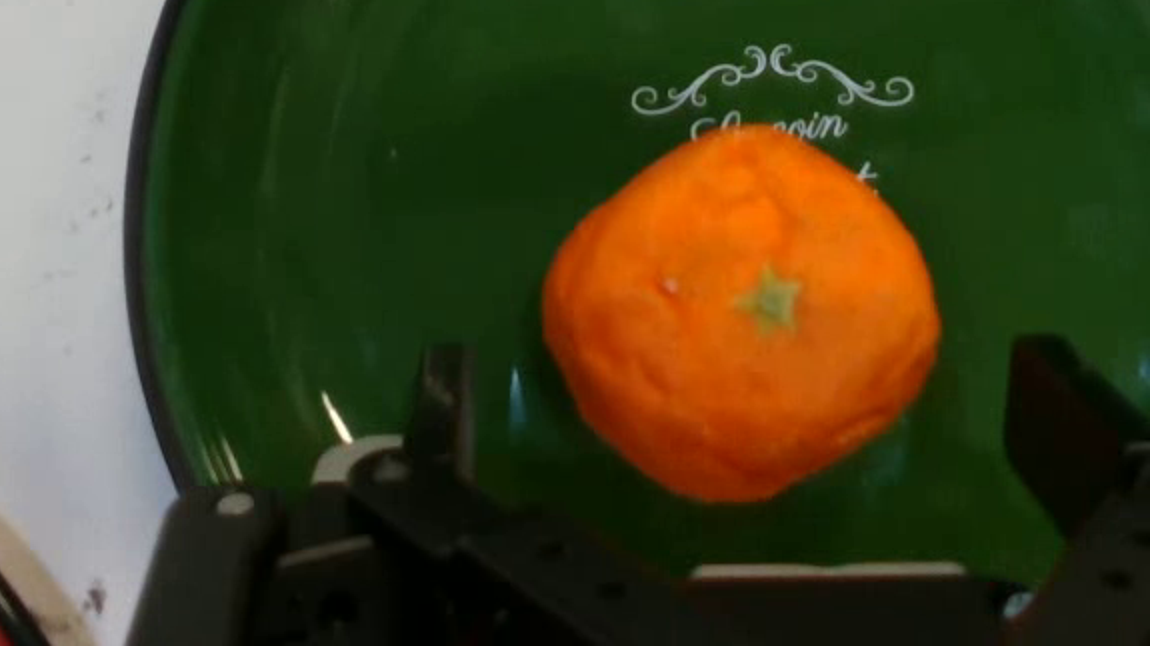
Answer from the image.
Does the orange toy mandarin measure less than 10 cm from side to side? True or false?
=> true
How far is the orange toy mandarin from where the picture was taken in cm? Number only.
=> 19
